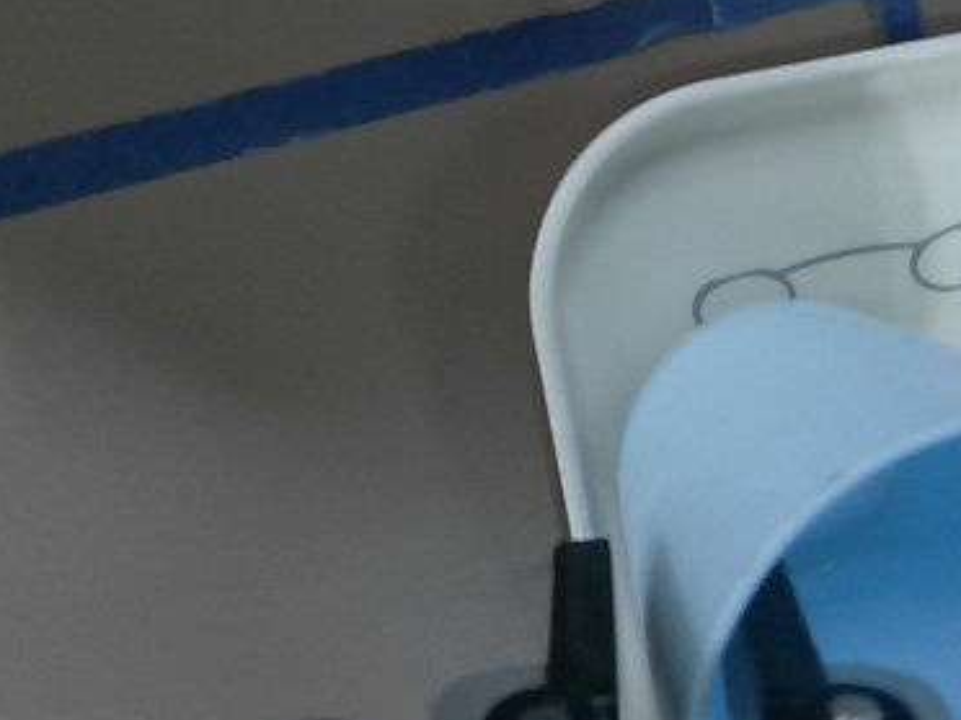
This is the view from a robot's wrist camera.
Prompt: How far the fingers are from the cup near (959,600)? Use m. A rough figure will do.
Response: I'd put it at 0.05 metres.

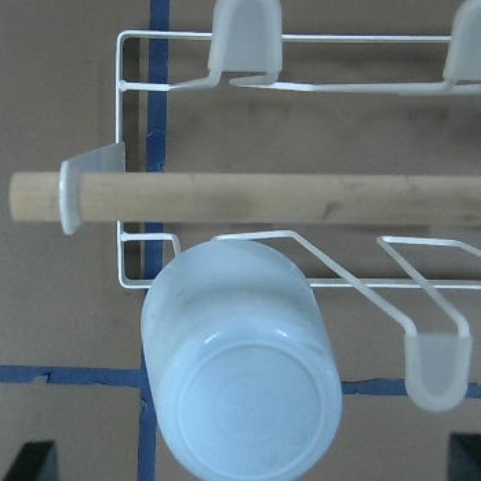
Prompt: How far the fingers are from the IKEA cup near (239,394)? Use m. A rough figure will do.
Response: I'd put it at 0.03 metres.

